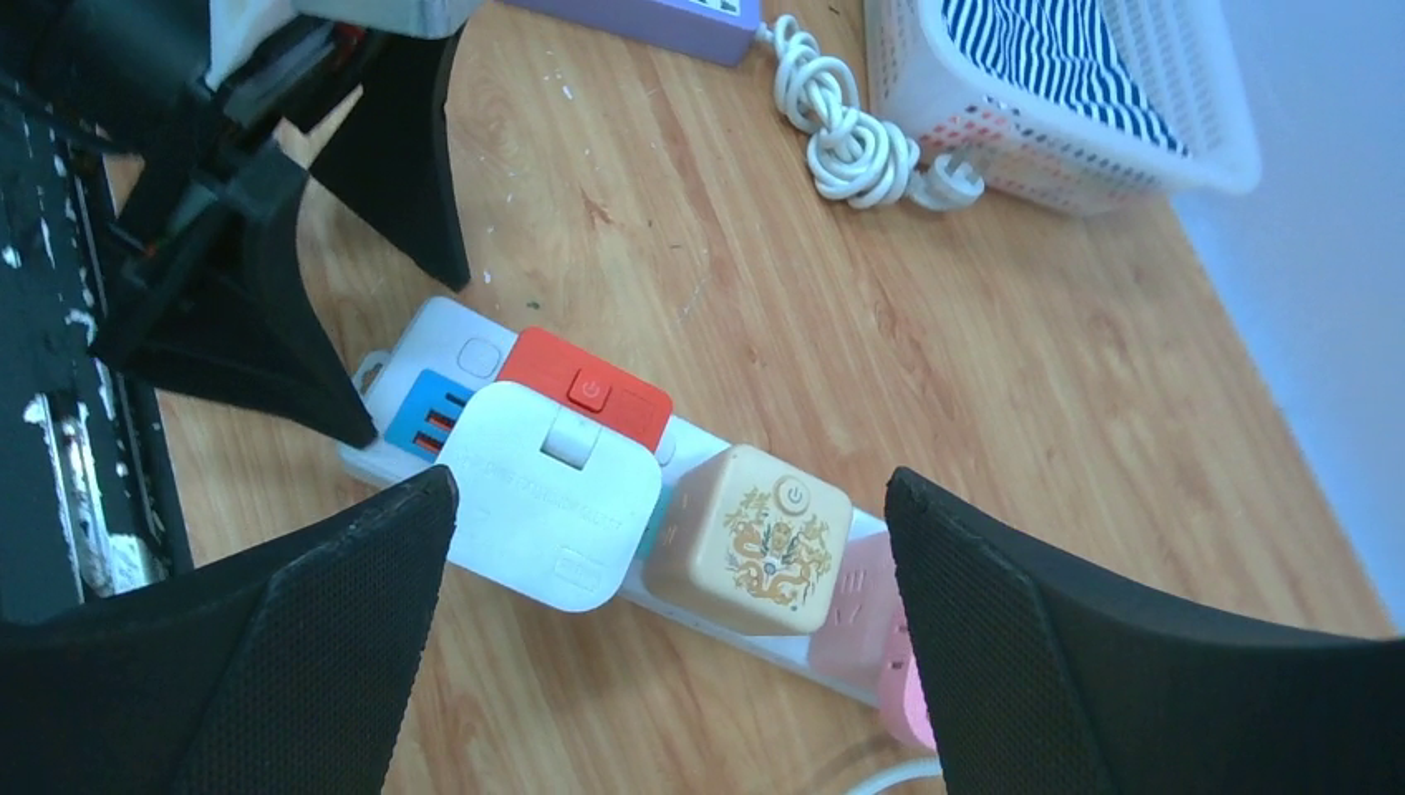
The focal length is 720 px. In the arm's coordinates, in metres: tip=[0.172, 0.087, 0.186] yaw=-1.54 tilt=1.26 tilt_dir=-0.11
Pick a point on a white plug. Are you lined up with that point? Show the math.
White plug: pixel (539, 497)
Spot straight below the gripper: (580, 538)
Gap right in the image ≈ -0.014 m
Gap up in the image ≈ 0.011 m
Image right, in the arm's axes = (cos(yaw), sin(yaw)) = (cos(-1.54), sin(-1.54)) = (0.031, -1.000)
Image up, in the arm's axes = (-sin(yaw), cos(yaw)) = (1.000, 0.031)
Move = gap right * image right + gap up * image up = -0.014 * (0.031, -1.000) + 0.011 * (1.000, 0.031) = (0.011, 0.014) m
Target = tip + move = (0.172, 0.087) + (0.011, 0.014) = (0.183, 0.101) m
Distance to move = sqrt(0.011^2 + 0.014^2) = 0.018 m
Lined up (within 0.02 m)? 0.018 < 0.02, so yes
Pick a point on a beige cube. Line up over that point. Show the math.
Beige cube: pixel (749, 539)
Spot straight below the gripper: (580, 538)
Gap right in the image ≈ 0.064 m
Gap up in the image ≈ 0.007 m
Image right, in the arm's axes = (cos(yaw), sin(yaw)) = (cos(-1.54), sin(-1.54)) = (0.031, -1.000)
Image up, in the arm's axes = (-sin(yaw), cos(yaw)) = (1.000, 0.031)
Move = gap right * image right + gap up * image up = 0.064 * (0.031, -1.000) + 0.007 * (1.000, 0.031) = (0.009, -0.064) m
Target = tip + move = (0.172, 0.087) + (0.009, -0.064) = (0.181, 0.023) m
Distance to move = sqrt(0.009^2 + (-0.064)^2) = 0.065 m
Lined up to begin with (within 0.02 m)? 0.065 >= 0.02, so no
